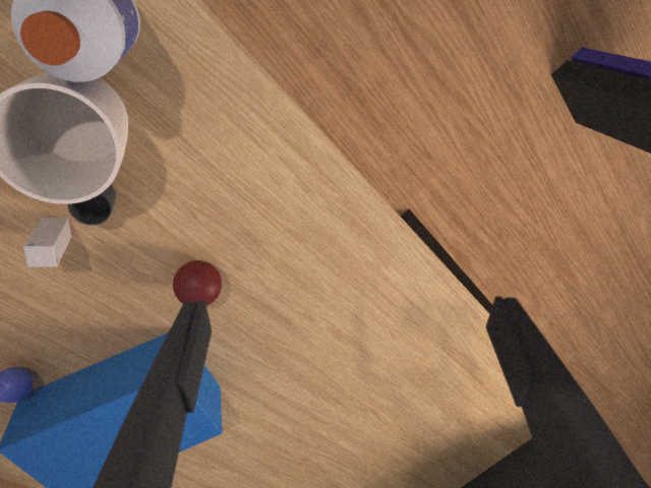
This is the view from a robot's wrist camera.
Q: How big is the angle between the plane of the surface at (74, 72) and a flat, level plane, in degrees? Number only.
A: 57
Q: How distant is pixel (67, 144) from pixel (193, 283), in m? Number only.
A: 0.190
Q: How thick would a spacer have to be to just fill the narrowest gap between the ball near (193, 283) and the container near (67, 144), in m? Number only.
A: 0.138
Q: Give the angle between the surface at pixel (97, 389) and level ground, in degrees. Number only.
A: 90
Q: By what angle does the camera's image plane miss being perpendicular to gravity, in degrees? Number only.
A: 33
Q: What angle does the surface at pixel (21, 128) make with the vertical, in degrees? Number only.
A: 5
